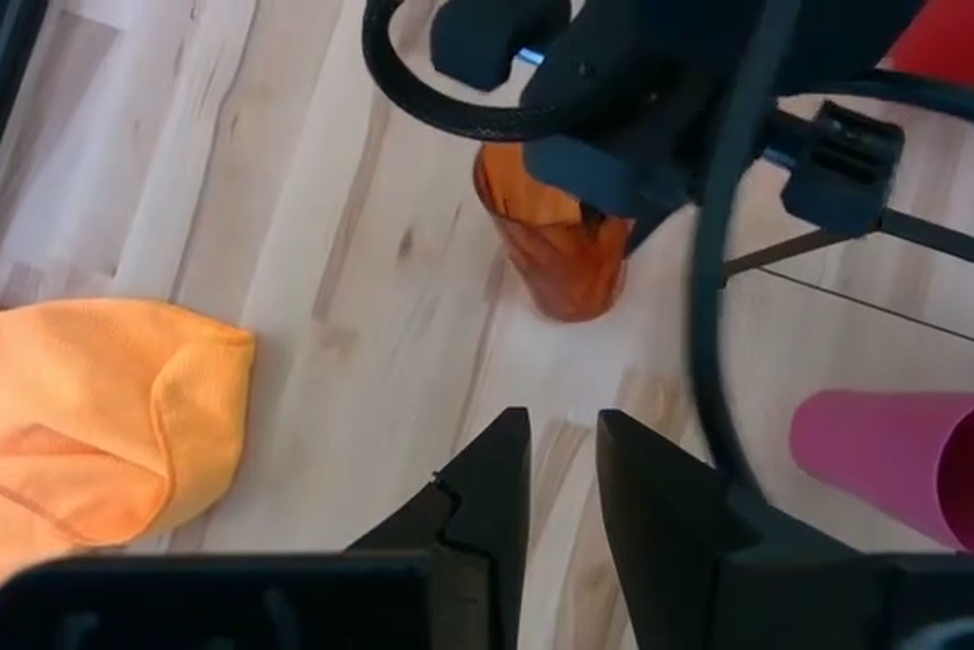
Of the red mug at 973,44 and the yellow-orange cloth at 87,396, the fingers are closer to the yellow-orange cloth.
Relative to the camera, the cup at 962,461 sits at a depth of twelve inches.
From the hand's current position, the cup at 962,461 is to the right.
